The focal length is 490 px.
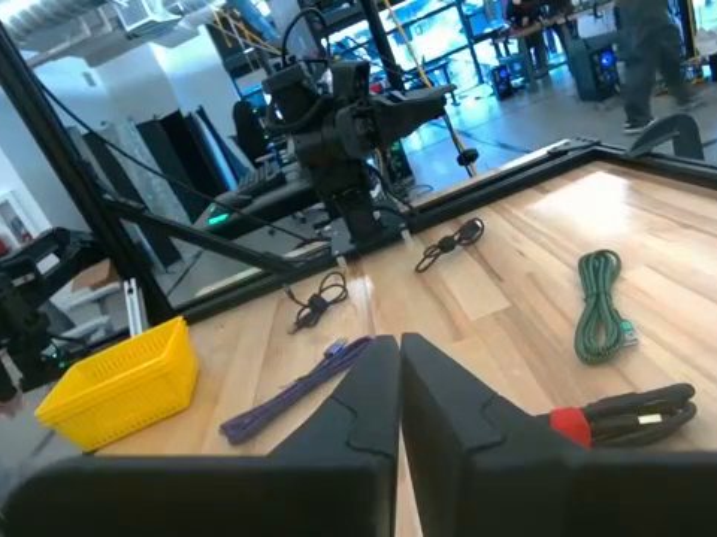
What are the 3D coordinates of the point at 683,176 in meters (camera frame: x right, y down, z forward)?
(0.371, -0.105, 0.554)

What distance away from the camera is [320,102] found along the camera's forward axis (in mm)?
620

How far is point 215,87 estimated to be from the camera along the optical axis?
5225 mm

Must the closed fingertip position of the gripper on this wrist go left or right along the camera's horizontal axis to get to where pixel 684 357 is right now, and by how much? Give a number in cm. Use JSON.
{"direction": "right", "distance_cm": 20.8}

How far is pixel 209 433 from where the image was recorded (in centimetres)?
46.6

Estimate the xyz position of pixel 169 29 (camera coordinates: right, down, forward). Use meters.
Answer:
(-1.945, -2.467, 4.943)

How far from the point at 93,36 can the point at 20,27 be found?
2.039 ft

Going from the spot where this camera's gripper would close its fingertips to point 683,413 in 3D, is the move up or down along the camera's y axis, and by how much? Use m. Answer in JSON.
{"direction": "down", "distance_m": 0.063}

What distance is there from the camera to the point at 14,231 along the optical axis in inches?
192.04

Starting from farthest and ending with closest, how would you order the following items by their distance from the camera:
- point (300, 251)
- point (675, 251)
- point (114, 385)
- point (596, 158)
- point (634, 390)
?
point (300, 251) → point (596, 158) → point (114, 385) → point (675, 251) → point (634, 390)

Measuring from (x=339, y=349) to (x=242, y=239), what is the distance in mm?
806

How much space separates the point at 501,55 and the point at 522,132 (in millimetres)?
1185

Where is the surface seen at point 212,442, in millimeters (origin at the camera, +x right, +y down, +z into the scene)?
(-137, 163, 450)

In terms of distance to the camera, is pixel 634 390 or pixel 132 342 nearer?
pixel 634 390

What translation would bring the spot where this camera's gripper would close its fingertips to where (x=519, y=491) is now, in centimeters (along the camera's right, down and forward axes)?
(0.7, 0.4, -6.0)

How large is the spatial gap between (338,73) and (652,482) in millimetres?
622

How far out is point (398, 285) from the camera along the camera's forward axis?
0.61m

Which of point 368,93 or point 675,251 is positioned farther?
point 368,93

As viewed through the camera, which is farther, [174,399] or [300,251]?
[300,251]

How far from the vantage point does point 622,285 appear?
42.3 centimetres

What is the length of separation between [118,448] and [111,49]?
5550 millimetres

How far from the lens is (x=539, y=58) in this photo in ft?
17.79

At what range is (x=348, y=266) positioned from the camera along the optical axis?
0.73 metres

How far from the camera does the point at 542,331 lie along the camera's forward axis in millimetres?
407

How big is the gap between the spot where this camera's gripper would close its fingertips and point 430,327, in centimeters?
38.4

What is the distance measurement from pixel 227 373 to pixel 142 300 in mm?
265

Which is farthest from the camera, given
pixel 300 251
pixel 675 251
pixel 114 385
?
pixel 300 251
